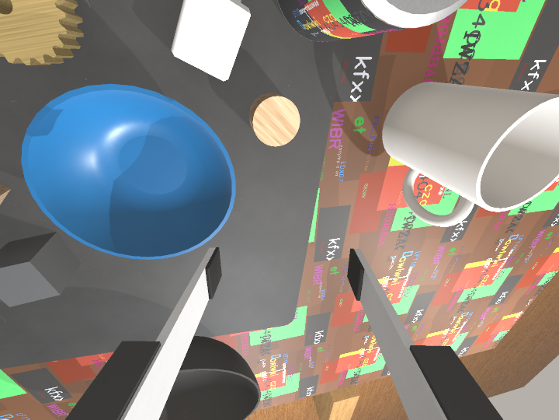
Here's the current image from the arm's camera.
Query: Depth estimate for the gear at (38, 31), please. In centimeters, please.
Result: I'd estimate 13.9 centimeters.
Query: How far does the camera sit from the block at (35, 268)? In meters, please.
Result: About 0.193 meters from the camera.
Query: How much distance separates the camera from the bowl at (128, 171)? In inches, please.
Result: The camera is 8.1 inches from the bowl at (128, 171).
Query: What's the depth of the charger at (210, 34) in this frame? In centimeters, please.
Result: About 16.1 centimeters.
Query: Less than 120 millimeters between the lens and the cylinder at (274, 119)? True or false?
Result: False.
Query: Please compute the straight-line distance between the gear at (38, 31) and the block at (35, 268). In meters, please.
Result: That's roughly 0.166 meters.
